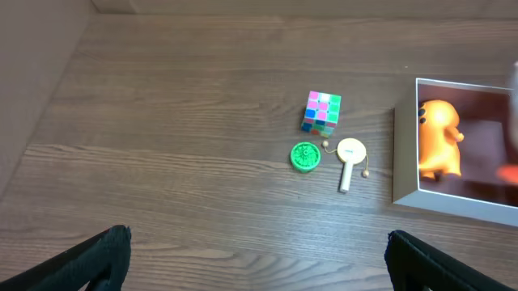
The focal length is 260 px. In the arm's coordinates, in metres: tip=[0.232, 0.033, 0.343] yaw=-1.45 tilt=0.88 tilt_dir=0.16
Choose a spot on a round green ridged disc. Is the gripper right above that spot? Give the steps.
Round green ridged disc: at (304, 157)
Where the gripper would land: (271, 259)
Error right in the image ≈ 0.059 m
Error up in the image ≈ 0.164 m
Image right, in the arm's axes = (cos(yaw), sin(yaw)) = (cos(-1.45), sin(-1.45)) = (0.121, -0.993)
Image up, in the arm's axes = (-sin(yaw), cos(yaw)) = (0.993, 0.121)
Move = error right · image right + error up · image up = 0.059 · (0.121, -0.993) + 0.164 · (0.993, 0.121) = (0.170, -0.039) m
Goal = tip + move = (0.232, 0.033) + (0.170, -0.039) = (0.402, -0.006) m
Length of the move = √(0.170² + (-0.039)²) = 0.174 m
Lined up (within 0.02 m)? 0.174 ≥ 0.02, so no
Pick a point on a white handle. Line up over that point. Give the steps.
White handle: at (348, 166)
Where the gripper would land: (271, 259)
Error right in the image ≈ 0.136 m
Error up in the image ≈ 0.149 m
Image right, in the arm's axes = (cos(yaw), sin(yaw)) = (cos(-1.45), sin(-1.45)) = (0.121, -0.993)
Image up, in the arm's axes = (-sin(yaw), cos(yaw)) = (0.993, 0.121)
Move = error right · image right + error up · image up = 0.136 · (0.121, -0.993) + 0.149 · (0.993, 0.121) = (0.164, -0.117) m
Goal = tip + move = (0.232, 0.033) + (0.164, -0.117) = (0.396, -0.084) m
Length of the move = √(0.164² + (-0.117)²) = 0.201 m
Lined up already (within 0.02 m)? 0.201 ≥ 0.02, so no
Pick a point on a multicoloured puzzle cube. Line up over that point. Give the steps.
Multicoloured puzzle cube: at (322, 108)
Where the gripper would land: (271, 259)
Error right in the image ≈ 0.092 m
Error up in the image ≈ 0.241 m
Image right, in the arm's axes = (cos(yaw), sin(yaw)) = (cos(-1.45), sin(-1.45)) = (0.121, -0.993)
Image up, in the arm's axes = (-sin(yaw), cos(yaw)) = (0.993, 0.121)
Move = error right · image right + error up · image up = 0.092 · (0.121, -0.993) + 0.241 · (0.993, 0.121) = (0.250, -0.062) m
Goal = tip + move = (0.232, 0.033) + (0.250, -0.062) = (0.482, -0.029) m
Length of the move = √(0.250² + (-0.062)²) = 0.258 m
Lined up already (within 0.02 m)? 0.258 ≥ 0.02, so no
